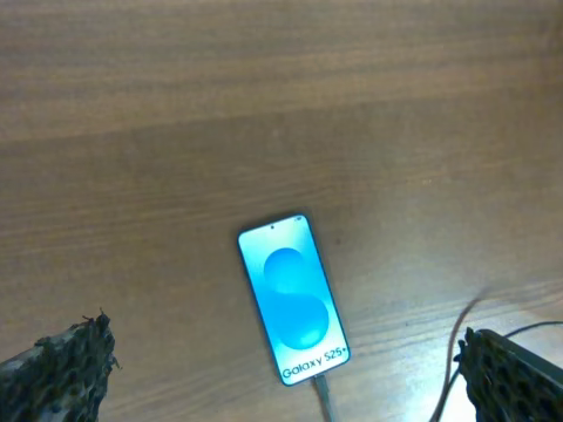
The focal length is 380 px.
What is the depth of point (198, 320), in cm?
36.1
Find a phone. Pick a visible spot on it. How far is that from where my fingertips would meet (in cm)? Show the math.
Where the fingertips would meet: at (290, 346), depth ≈ 9.5 cm
Phone: at (276, 245), depth ≈ 37.5 cm
Forward = object depth − fingertip depth = 37.5 − 9.5 = 28.0 cm
Right of the fingertips ≈ -1.7 cm
Down from the fingertips ≈ -0.1 cm
Straight-line distance = √(forward² + right² + down²) = √(28.0² + (-1.7)² + (-0.1)²) = 28.1 cm
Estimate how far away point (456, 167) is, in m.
0.448
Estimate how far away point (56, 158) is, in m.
0.344
